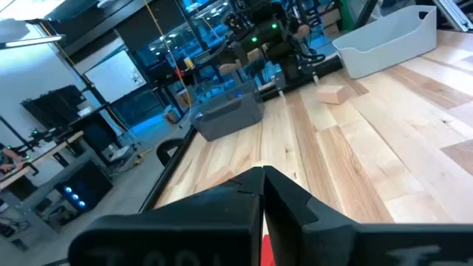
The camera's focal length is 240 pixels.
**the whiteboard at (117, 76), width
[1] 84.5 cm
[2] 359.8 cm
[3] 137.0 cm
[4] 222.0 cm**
1

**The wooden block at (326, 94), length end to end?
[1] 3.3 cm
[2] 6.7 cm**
2

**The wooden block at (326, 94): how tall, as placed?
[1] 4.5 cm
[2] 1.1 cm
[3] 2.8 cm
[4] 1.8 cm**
3

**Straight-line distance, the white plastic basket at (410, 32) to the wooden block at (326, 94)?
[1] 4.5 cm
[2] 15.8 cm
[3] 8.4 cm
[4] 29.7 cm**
4

